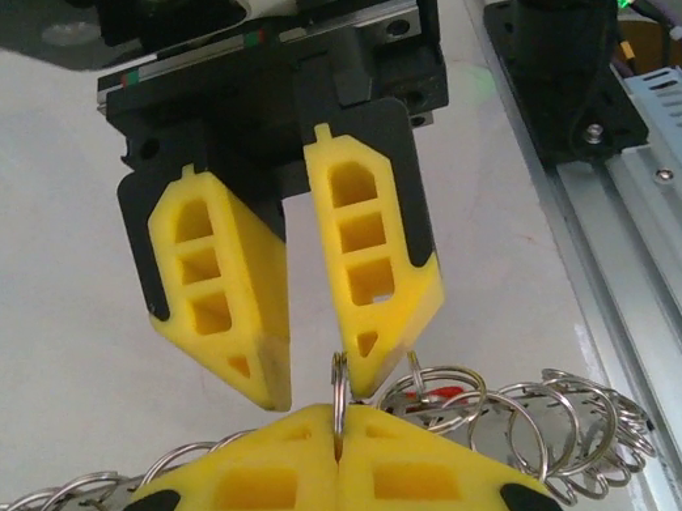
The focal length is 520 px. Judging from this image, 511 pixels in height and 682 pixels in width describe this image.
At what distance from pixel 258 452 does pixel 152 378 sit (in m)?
0.263

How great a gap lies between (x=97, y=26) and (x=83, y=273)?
320 millimetres

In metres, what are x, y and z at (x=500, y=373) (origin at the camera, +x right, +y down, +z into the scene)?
(0.084, 0.062, 0.273)

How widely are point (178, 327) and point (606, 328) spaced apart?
23.9 cm

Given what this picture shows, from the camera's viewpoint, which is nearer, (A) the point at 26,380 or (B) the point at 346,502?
(B) the point at 346,502

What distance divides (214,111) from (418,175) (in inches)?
2.26

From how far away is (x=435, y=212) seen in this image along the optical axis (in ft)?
1.122

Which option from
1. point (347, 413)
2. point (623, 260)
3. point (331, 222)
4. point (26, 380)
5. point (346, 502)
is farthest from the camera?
point (26, 380)

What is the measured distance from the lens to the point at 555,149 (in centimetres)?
34.1

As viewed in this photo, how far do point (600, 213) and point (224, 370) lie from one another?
0.905 ft

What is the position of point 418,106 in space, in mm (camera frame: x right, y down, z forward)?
(23, -44, 152)

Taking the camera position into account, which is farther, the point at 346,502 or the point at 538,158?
the point at 538,158

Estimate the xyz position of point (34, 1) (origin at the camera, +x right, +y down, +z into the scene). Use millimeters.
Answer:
(-49, -40, 79)

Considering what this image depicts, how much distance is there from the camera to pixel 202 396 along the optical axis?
29.8cm

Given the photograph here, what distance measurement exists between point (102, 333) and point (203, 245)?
253mm

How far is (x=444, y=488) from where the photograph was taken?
7.1 cm

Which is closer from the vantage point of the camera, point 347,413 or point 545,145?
point 347,413

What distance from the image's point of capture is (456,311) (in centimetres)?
29.8

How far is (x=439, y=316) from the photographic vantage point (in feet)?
0.976

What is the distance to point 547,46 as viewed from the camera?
1.156 feet

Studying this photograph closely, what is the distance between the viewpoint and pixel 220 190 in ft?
0.420

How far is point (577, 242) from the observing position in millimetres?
312

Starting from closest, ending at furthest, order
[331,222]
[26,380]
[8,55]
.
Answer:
[331,222] → [26,380] → [8,55]
